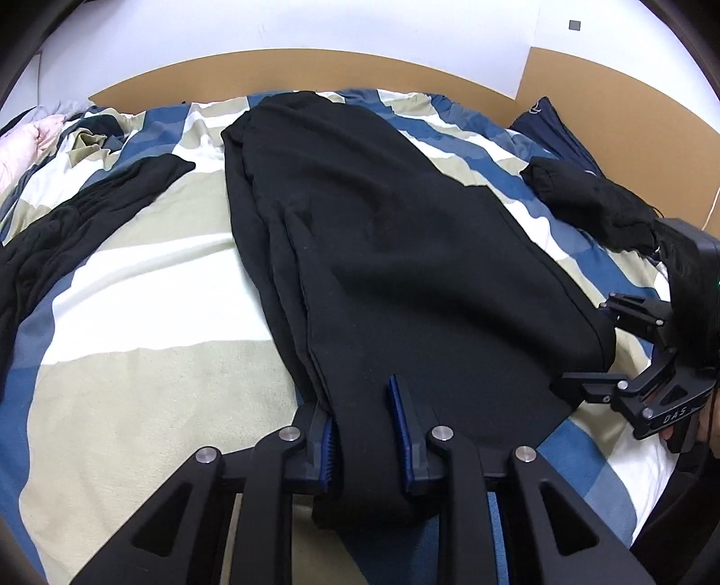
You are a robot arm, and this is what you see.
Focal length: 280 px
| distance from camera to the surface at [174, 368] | 12 centimeters |
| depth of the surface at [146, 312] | 13 centimeters |
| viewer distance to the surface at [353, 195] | 22 centimeters |
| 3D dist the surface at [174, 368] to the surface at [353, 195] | 18 centimeters |
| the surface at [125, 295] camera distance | 14 centimeters |
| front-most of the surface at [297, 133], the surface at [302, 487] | The surface at [302, 487] |
